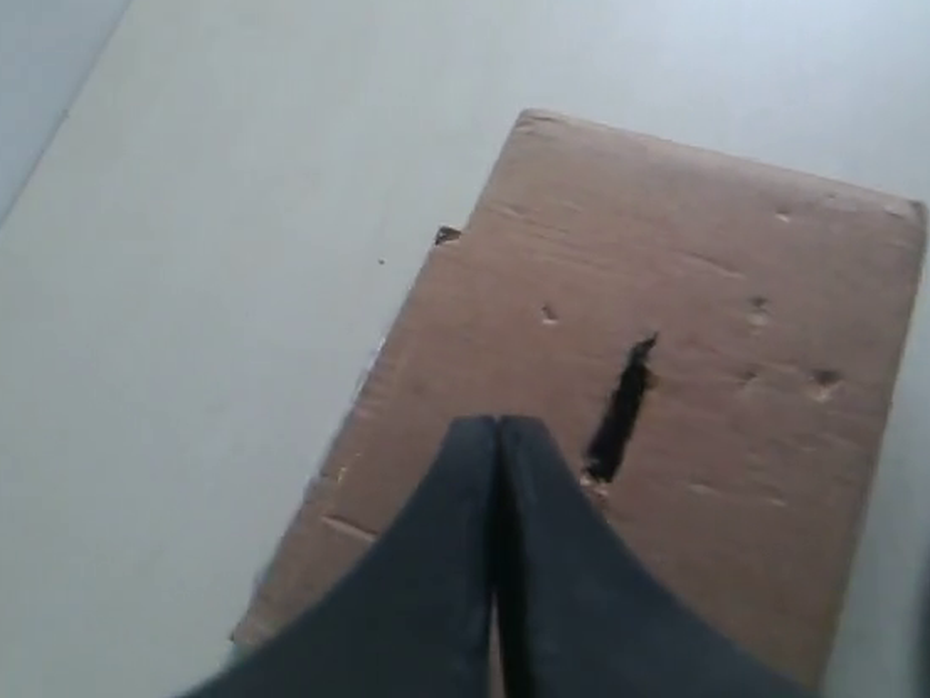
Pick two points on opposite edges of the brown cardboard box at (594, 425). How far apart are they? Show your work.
Real size ≈ 13.8 cm
Endpoints: (372, 371), (867, 492)
Size in the image = √((867 - 372)² + (492 - 371)²) = 510 px
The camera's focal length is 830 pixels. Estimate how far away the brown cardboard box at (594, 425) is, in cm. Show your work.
Distance from the camera = focal length × real size / size in the image = 830 × 13.8 / 510 = 22.5 cm
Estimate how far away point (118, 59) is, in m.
0.471
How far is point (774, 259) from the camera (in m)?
0.242
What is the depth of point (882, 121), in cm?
38.0
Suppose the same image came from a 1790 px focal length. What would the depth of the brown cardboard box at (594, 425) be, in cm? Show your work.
Distance from the camera = focal length × real size / size in the image = 1790 × 13.8 / 510 = 48.4 cm
